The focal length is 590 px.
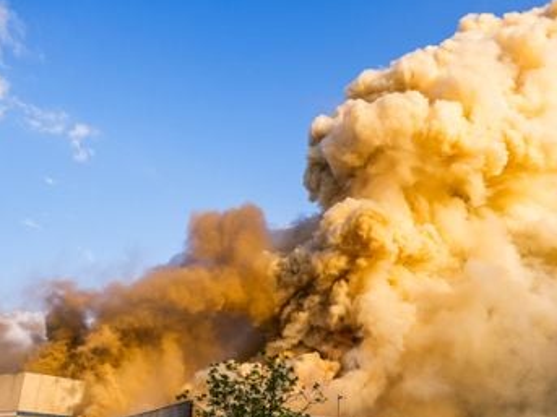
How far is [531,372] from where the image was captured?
5388 centimetres

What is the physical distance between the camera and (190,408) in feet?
149

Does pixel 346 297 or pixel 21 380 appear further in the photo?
pixel 21 380

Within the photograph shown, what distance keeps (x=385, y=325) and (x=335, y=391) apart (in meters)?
7.86

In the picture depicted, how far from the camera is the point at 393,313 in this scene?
52.5 meters

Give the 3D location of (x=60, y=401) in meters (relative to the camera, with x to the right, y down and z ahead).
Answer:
(-25.29, 23.08, 69.79)

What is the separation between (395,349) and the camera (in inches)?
2079

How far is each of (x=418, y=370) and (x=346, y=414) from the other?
28.8 ft

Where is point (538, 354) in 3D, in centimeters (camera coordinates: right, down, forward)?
(2493, 1416, 5381)

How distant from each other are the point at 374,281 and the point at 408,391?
1322cm

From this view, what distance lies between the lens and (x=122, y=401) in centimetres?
6672

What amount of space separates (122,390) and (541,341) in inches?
1791

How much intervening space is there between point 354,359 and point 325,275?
330 inches

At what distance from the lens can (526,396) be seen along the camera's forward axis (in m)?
55.0

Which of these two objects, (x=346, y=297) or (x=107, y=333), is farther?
(x=107, y=333)

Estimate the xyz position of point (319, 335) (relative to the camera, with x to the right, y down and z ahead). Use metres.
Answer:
(4.08, 12.60, 56.61)

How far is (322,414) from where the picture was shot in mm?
52000

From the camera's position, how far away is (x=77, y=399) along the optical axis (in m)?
69.6

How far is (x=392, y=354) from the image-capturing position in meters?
53.2

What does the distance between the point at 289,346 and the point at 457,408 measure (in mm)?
19958
